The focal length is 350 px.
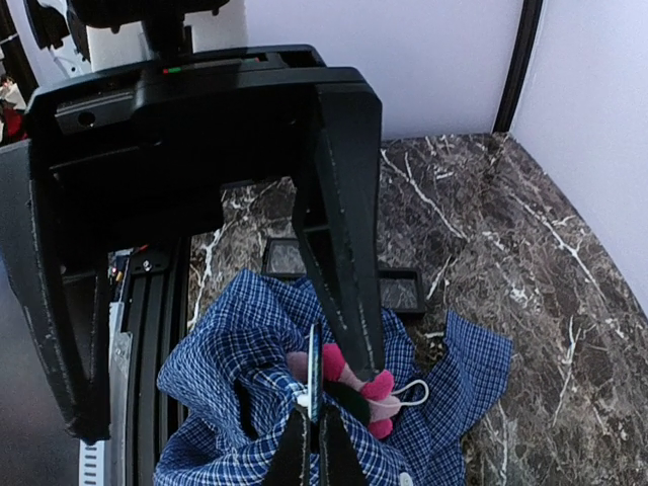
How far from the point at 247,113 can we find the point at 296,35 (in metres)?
0.55

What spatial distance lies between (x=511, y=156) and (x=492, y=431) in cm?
56.2

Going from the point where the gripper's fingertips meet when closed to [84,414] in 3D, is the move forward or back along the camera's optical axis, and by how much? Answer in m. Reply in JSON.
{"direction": "back", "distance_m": 0.028}

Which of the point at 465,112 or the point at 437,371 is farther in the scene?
the point at 465,112

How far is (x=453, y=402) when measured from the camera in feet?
1.05

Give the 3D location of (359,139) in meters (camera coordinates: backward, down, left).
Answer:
(-0.094, -0.029, -0.013)

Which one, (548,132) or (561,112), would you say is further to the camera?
(548,132)

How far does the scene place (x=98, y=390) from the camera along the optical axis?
0.08 meters

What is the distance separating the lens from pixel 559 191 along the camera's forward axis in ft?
1.88

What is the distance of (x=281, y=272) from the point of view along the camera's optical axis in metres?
0.47

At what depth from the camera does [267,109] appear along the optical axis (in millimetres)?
97

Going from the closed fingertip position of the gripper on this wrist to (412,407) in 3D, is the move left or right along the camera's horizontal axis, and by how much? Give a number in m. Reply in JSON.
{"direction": "right", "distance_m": 0.101}

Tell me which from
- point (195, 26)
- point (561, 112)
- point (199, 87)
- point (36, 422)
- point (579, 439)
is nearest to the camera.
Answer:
point (199, 87)

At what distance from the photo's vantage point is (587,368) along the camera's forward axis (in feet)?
1.15

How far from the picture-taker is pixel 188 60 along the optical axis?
3.62 inches

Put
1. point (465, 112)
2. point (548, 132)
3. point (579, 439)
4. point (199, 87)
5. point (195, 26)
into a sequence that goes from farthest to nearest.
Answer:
1. point (465, 112)
2. point (548, 132)
3. point (579, 439)
4. point (195, 26)
5. point (199, 87)

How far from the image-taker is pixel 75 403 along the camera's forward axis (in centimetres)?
6.3

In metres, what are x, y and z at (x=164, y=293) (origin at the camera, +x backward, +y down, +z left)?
(-0.463, 0.070, 0.216)

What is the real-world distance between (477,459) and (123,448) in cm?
40.6

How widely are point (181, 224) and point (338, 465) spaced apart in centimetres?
10.4

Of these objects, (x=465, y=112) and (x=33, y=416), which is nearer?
(x=33, y=416)

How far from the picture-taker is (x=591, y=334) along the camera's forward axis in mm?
381

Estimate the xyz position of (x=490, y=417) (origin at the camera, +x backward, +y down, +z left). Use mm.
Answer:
(-333, 202, -204)

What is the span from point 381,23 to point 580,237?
0.53 metres

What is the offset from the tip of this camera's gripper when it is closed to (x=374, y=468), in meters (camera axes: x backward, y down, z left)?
(-0.043, 0.052, -0.027)

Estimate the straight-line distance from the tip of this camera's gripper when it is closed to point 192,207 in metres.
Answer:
0.09

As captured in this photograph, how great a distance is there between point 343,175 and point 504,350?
1.286 ft
